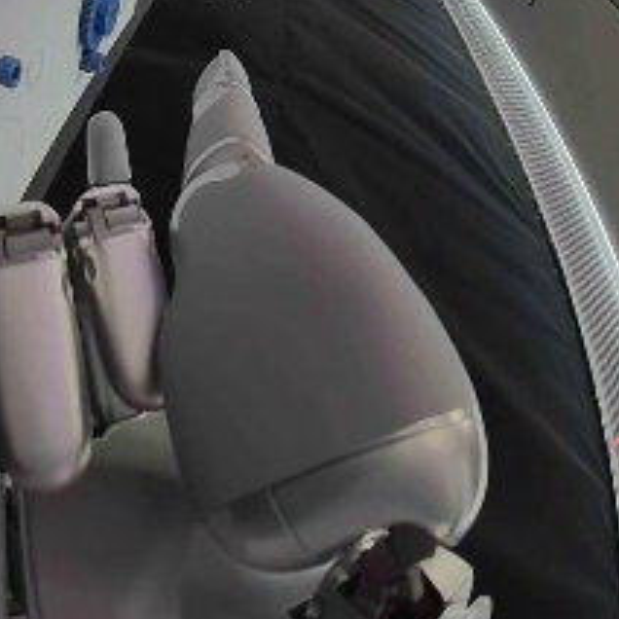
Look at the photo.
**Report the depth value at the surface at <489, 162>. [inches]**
About 57.8 inches.

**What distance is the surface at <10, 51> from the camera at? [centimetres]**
About 13.9 centimetres.

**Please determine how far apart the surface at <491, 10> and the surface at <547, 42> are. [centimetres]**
About 62.2 centimetres.

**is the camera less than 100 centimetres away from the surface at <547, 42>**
No.

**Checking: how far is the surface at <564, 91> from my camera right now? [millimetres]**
About 1510 millimetres.

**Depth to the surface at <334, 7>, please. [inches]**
About 57.0 inches.

